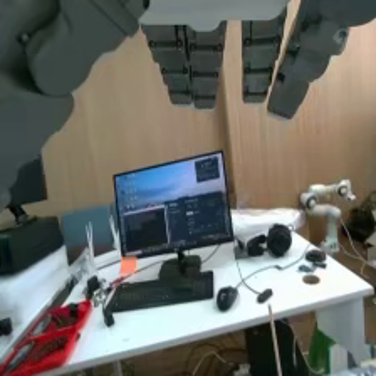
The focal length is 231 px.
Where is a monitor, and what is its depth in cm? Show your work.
Location: (175, 204)
Edges: (117, 215), (227, 196)
Size in the image = √((227 − 117)² + (215 − 196)²) = 112 px
True size ≈ 53.4 cm
Distance from the camera = focal length × true size / size in the image = 231 × 53.4 / 112 = 110.1 cm
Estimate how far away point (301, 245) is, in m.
1.09
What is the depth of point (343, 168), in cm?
277.7
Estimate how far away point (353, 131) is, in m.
2.76
